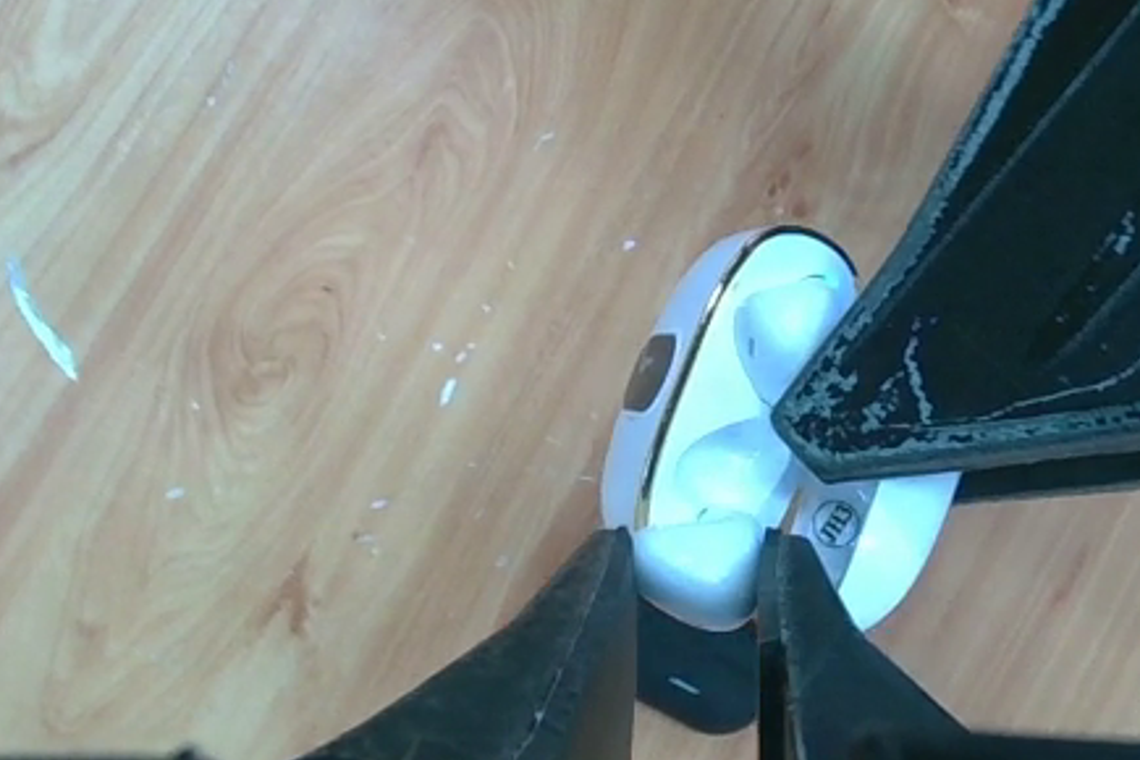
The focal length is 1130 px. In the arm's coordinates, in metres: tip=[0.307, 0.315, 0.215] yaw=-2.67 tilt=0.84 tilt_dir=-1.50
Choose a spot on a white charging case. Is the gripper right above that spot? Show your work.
White charging case: at (703, 480)
Going straight down, the gripper lands at: (441, 419)
Gap right in the picture: about 0.005 m
Gap up in the picture: about 0.011 m (measured parallel to the ground, though from here the point appears below the landing spot)
Picture right, in the arm's axes = (cos(yaw), sin(yaw)) = (cos(-2.67), sin(-2.67)) = (-0.891, -0.454)
Picture up, in the arm's axes = (-sin(yaw), cos(yaw)) = (0.454, -0.891)
Move = gap right * picture right + gap up * picture up = 0.005 * (-0.891, -0.454) + 0.011 * (0.454, -0.891) = (0.001, -0.012) m
Target = tip + move = (0.307, 0.315) + (0.001, -0.012) = (0.308, 0.303) m
Distance to move = sqrt(0.001^2 + (-0.012)^2) = 0.012 m
Lined up (within 0.02 m)? 0.012 < 0.02, so yes
